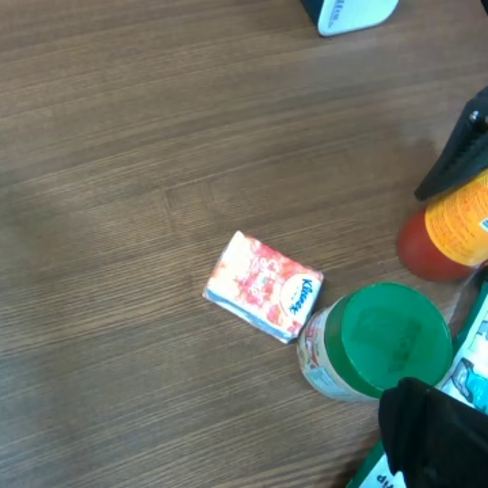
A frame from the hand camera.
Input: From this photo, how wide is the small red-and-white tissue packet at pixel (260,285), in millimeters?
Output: roughly 74 millimeters
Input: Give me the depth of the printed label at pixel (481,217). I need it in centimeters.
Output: 27.7 centimeters.
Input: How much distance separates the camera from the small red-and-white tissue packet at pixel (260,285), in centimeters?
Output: Roughly 31.6 centimeters from the viewpoint.
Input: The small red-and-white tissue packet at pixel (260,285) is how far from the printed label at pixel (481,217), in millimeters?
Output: They're about 147 millimeters apart.
